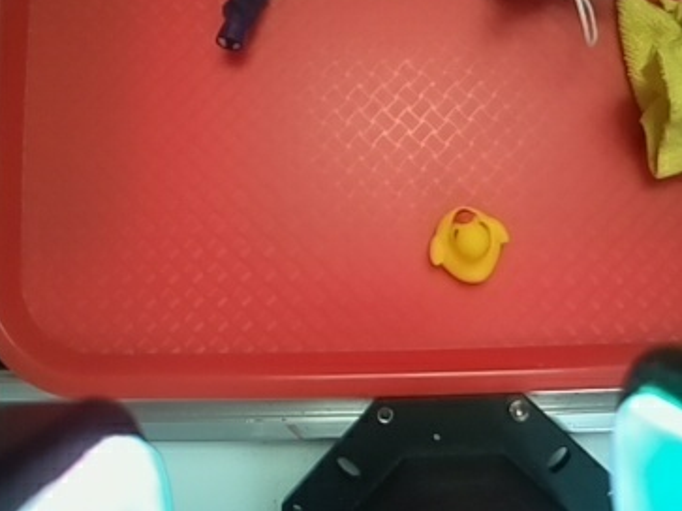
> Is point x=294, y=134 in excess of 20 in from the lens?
no
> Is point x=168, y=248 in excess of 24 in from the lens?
no
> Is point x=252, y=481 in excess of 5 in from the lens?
yes
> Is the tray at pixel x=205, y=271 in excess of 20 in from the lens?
no
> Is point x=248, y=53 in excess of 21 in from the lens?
no
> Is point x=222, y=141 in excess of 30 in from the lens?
no
